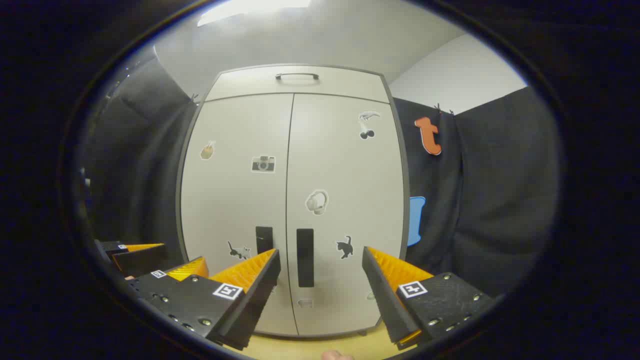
- pixel (364, 303) depth from viewpoint: 306 mm
- pixel (294, 209) depth: 311 mm
- measured depth of pixel (305, 274): 300 mm
